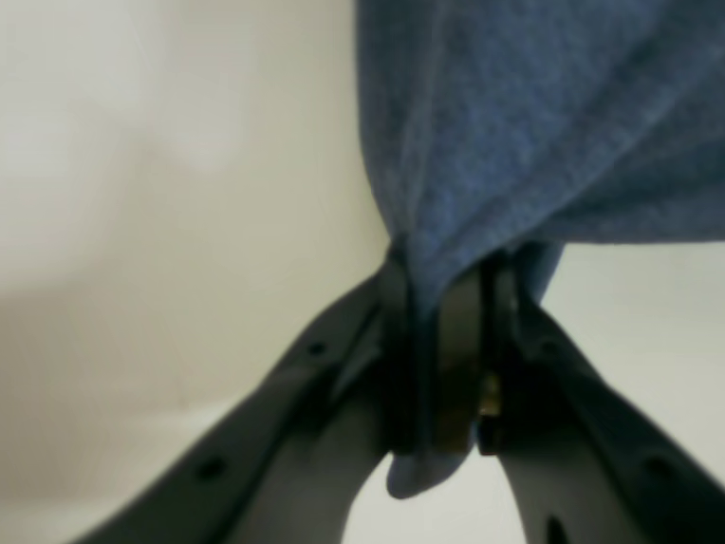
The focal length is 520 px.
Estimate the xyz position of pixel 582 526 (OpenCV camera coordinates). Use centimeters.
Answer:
(3.0, 3.5, 6.5)

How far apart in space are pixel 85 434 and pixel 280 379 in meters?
0.154

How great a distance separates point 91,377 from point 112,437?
23 millimetres

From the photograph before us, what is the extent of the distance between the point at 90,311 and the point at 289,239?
7.7cm

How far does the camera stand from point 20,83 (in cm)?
19.0

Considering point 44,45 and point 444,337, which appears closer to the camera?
point 444,337

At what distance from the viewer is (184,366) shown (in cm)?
18.7

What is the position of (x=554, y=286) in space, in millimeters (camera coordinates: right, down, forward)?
(60, 4, 154)

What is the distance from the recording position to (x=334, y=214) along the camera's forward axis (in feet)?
0.549

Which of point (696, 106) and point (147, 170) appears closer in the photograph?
point (696, 106)

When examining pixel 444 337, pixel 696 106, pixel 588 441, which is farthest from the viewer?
pixel 696 106

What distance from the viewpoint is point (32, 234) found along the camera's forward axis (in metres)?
0.195

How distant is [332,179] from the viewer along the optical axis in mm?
166

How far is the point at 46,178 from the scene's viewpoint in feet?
0.628

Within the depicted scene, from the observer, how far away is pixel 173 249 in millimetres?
183

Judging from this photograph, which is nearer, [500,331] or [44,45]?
[500,331]

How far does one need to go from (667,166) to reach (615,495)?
10.2 centimetres

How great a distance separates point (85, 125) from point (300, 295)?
89 mm

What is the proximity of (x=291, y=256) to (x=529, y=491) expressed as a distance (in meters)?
0.110

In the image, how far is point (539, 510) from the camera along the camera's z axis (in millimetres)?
81

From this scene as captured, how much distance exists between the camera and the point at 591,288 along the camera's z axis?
0.152 m

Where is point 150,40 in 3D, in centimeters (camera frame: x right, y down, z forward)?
(-6.4, -7.2, 17.6)

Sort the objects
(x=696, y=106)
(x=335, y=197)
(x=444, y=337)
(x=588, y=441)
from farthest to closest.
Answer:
(x=335, y=197) > (x=696, y=106) > (x=444, y=337) > (x=588, y=441)
